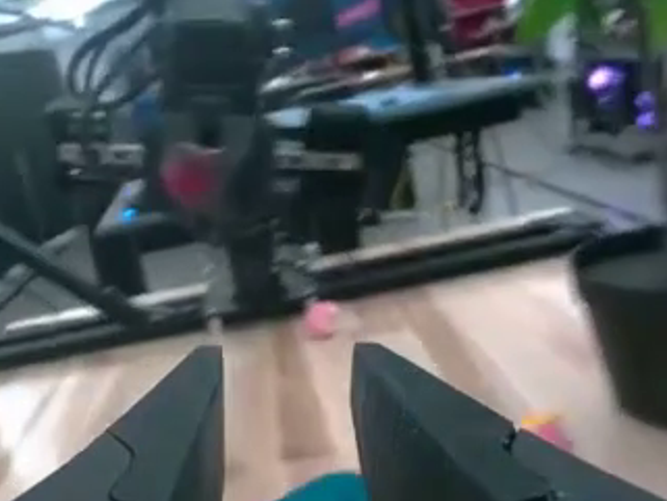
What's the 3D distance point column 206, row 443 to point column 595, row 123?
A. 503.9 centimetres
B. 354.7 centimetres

A

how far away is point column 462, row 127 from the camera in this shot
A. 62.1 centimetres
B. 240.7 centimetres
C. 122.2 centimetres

C

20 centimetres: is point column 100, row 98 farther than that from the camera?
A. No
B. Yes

B

